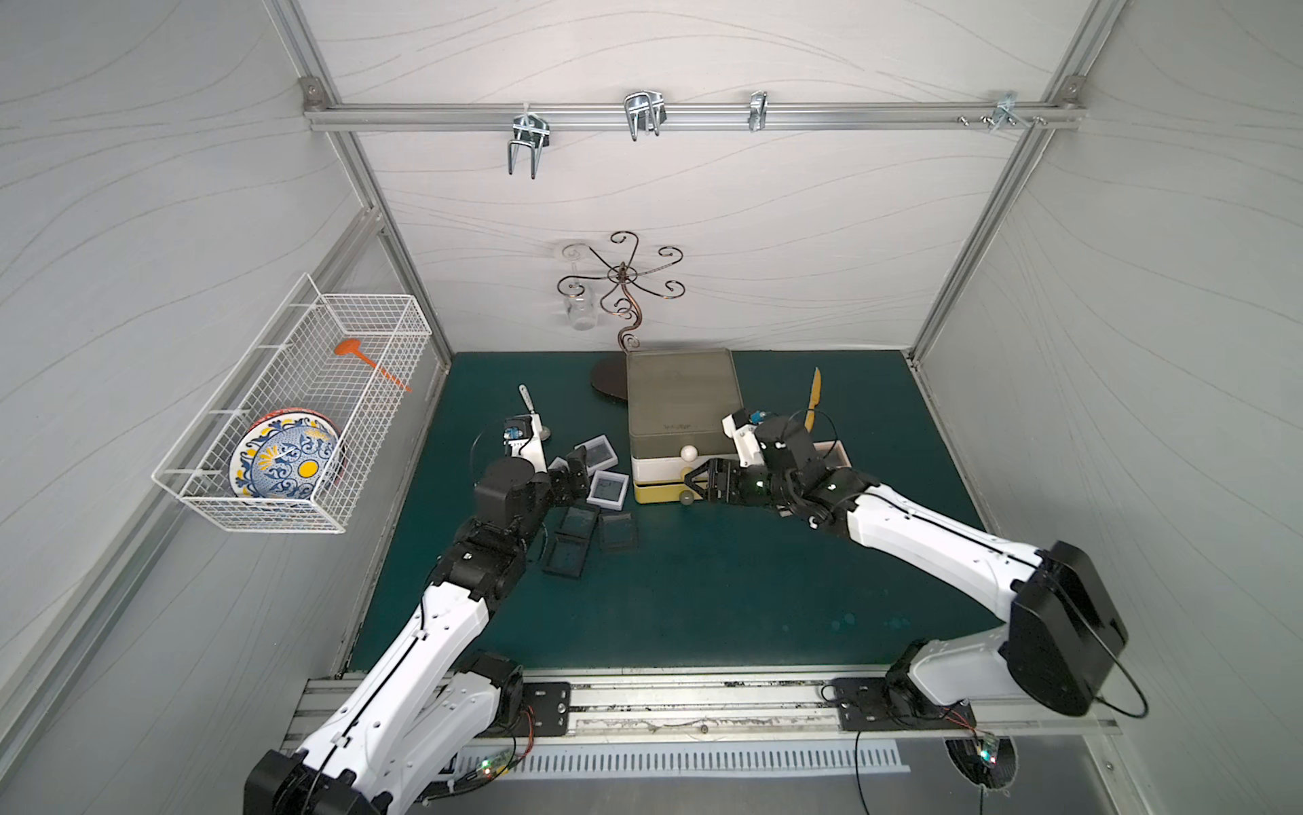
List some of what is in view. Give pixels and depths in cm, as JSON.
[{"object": "dark metal scroll stand", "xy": [618, 300], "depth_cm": 86.0}, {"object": "blue yellow patterned plate", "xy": [293, 454], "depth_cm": 63.9}, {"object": "metal hook small", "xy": [757, 118], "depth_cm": 79.5}, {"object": "aluminium top rail", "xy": [320, 117], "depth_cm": 78.7}, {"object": "white wire basket", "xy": [298, 437], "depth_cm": 63.6}, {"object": "orange plastic spoon", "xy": [350, 346], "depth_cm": 79.7}]
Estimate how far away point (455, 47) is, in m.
0.774
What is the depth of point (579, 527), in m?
0.942
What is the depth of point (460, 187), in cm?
93.2
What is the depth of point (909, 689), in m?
0.662
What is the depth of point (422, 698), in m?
0.472
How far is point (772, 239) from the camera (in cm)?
100.5
